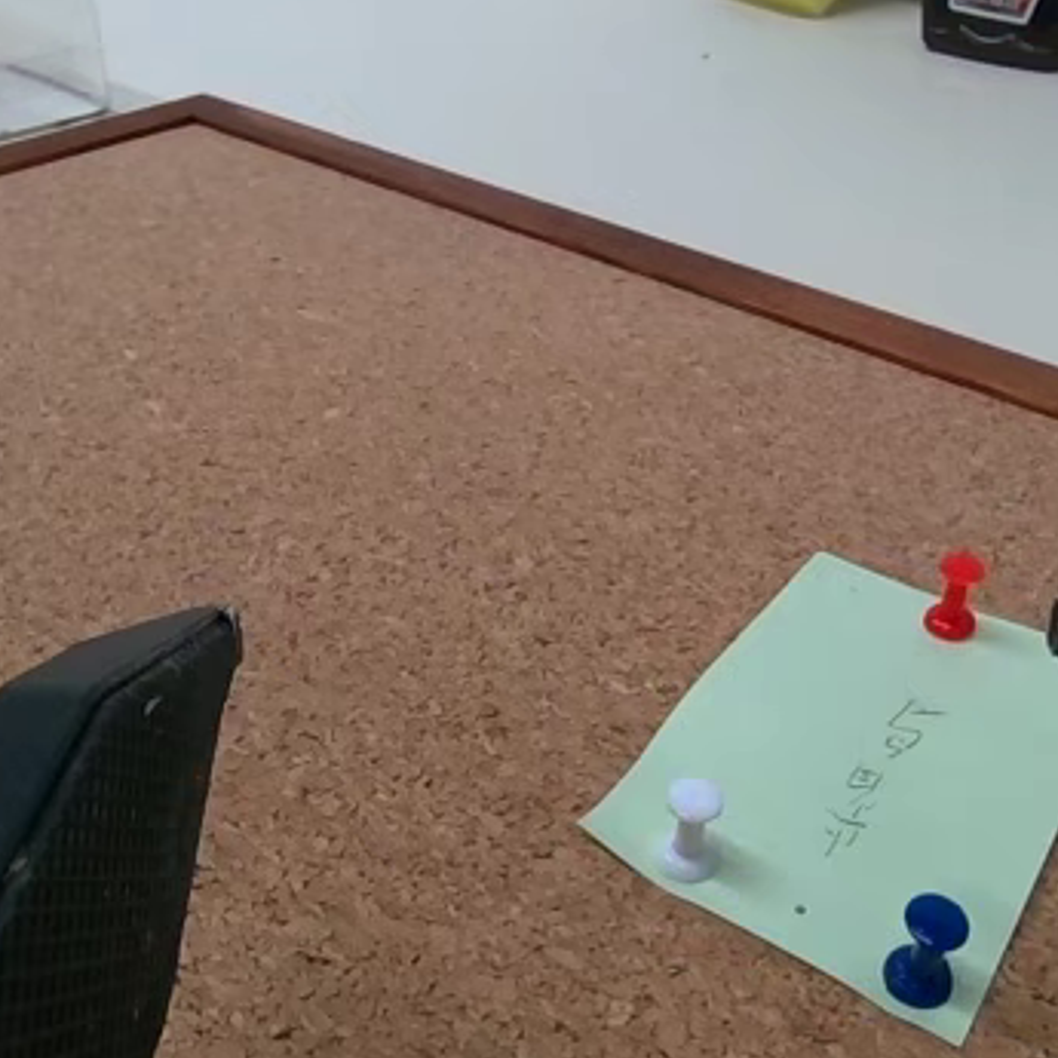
- Give the 3D distance separating the blue pushpin at column 933, row 918 and the red pushpin at column 949, row 617. A rough figure will do.
- about 3 inches
- Would you mind estimating how wide the green note at column 887, row 762 is? A rough figure will do.
- about 2 inches
- The blue pushpin at column 933, row 918 is how far from the camera? A rough figure will do.
- about 5 inches
